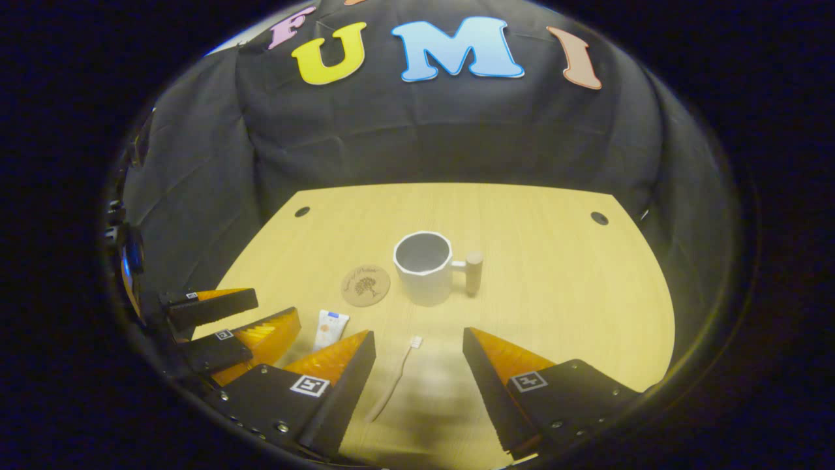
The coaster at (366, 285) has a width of 8.2cm.
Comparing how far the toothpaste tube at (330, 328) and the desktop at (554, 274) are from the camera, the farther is the desktop.
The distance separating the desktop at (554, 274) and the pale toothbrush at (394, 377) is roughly 32.2cm.
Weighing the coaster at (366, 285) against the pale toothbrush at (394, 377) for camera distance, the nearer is the pale toothbrush.
